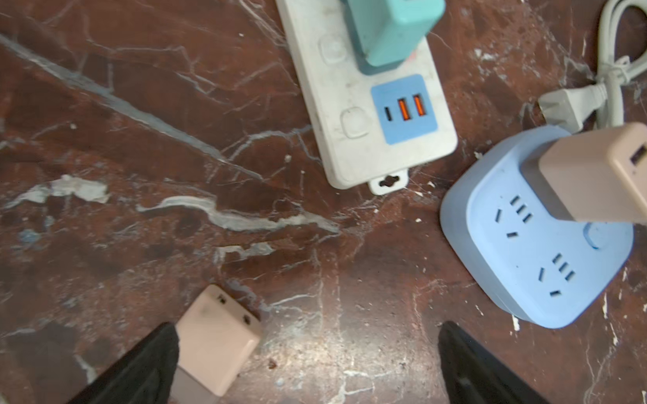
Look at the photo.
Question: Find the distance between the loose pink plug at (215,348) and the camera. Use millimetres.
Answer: 139 mm.

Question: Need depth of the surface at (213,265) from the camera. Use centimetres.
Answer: The depth is 16.3 cm.

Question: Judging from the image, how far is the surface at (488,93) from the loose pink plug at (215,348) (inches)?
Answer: The distance is about 9.5 in.

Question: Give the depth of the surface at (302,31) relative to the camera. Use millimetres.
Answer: Roughly 146 mm from the viewpoint.

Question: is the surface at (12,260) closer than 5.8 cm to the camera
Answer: No

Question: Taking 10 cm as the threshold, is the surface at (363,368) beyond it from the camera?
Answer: Yes

